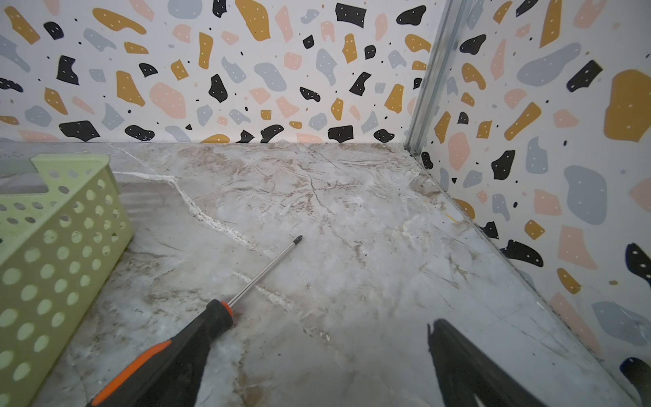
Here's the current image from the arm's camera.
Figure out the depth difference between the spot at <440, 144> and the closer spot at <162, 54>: About 8.4 cm further away.
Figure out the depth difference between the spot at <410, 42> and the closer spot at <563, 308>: About 15.4 cm further away.
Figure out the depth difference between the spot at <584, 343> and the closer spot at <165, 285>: About 3.7 cm further away.
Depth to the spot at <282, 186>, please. It's about 33.7 cm away.
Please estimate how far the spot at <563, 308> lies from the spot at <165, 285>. roughly 43.3 cm
